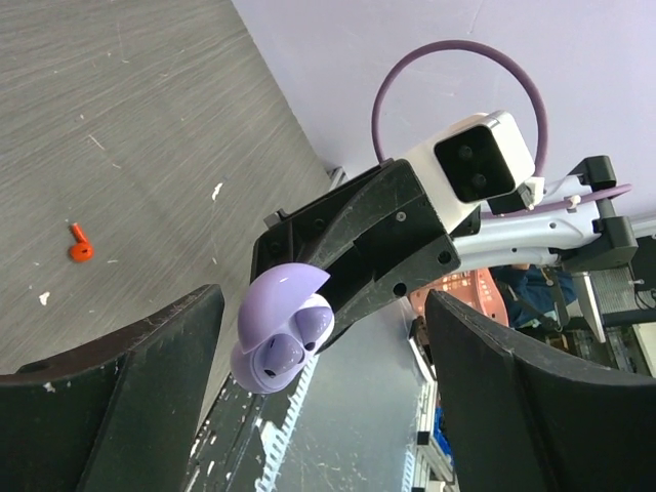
Of the spot at [82, 419] and the spot at [260, 456], the camera is farther from the spot at [260, 456].
Measured from the camera, the spot at [560, 149] is 679 millimeters away.
The spot at [165, 128] has a depth from the camera of 448 millimeters.
The photo places the spot at [244, 127] at a depth of 576 millimeters.
